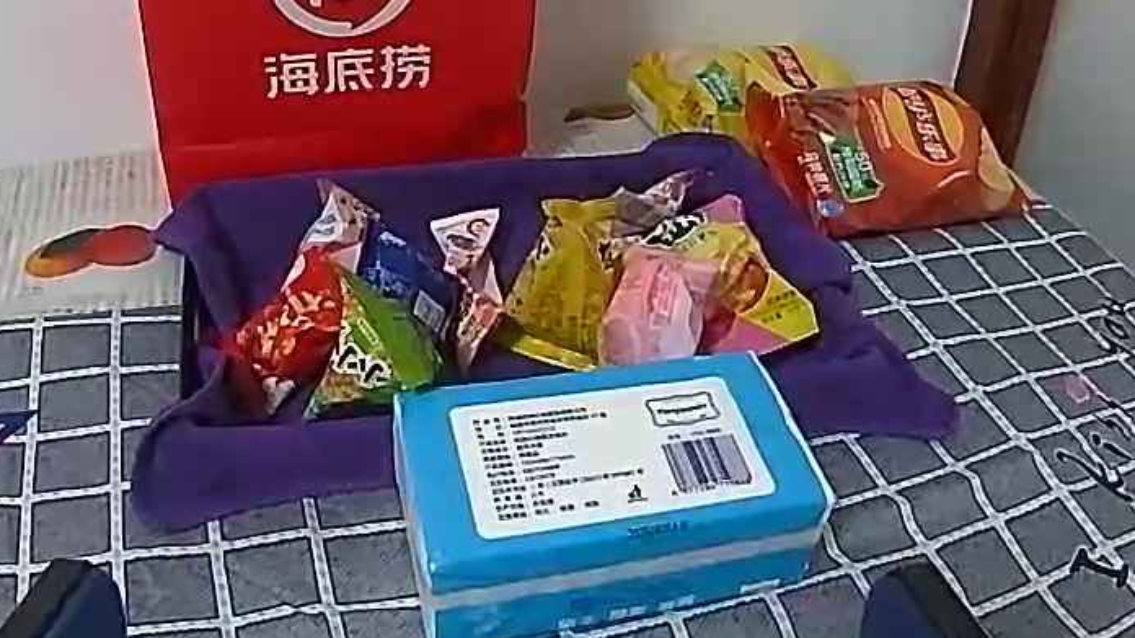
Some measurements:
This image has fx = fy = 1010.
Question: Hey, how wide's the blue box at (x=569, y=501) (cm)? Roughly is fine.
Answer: 10 centimeters.

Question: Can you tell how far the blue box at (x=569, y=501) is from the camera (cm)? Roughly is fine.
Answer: 35 centimeters.

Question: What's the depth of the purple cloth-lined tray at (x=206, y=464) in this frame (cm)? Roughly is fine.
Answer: 40 centimeters.

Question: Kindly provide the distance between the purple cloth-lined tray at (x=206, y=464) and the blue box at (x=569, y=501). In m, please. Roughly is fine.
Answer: 0.15 meters.

